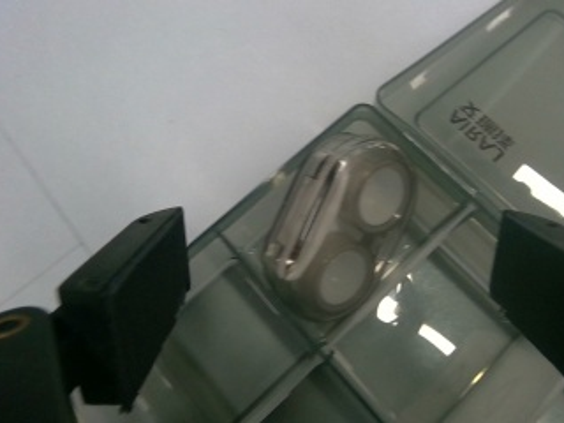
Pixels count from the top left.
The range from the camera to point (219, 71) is 18.3 cm.
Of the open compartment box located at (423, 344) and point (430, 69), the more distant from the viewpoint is point (430, 69).
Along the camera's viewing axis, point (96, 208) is 16.6 cm out.
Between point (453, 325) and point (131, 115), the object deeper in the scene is point (131, 115).
